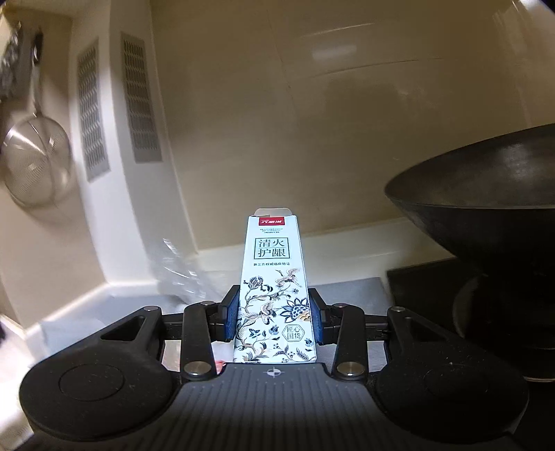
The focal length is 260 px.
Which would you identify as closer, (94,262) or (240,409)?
(240,409)

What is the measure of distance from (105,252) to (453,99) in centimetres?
72.3

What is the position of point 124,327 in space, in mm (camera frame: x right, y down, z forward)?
(-51, 33, 74)

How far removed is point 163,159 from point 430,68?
0.55 meters

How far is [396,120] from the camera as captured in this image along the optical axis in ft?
1.26

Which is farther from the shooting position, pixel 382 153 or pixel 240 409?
pixel 382 153

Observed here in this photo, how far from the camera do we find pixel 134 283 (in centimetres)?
42.4

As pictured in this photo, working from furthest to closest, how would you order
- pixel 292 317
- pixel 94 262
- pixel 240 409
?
pixel 94 262 → pixel 292 317 → pixel 240 409

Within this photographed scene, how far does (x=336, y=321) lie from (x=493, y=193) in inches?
11.71

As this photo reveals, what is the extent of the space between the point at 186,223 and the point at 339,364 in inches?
20.35

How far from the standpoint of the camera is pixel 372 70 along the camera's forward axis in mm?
373

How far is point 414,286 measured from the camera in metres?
0.29

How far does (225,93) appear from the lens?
17.64 inches

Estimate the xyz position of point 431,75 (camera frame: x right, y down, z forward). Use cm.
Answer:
(28.5, -28.4, 34.3)

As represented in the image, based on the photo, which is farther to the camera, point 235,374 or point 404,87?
point 404,87

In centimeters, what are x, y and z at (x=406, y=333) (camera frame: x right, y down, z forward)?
(4.1, 3.2, 6.9)

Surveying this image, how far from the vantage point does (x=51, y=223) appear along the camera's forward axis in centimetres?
34.6

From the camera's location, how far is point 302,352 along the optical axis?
0.10 meters

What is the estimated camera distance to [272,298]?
0.390 ft

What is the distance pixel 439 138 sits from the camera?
14.62 inches

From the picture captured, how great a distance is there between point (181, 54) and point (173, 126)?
17.1 cm

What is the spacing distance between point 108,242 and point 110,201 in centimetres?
8.2

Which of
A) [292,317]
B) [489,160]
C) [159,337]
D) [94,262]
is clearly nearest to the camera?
[159,337]
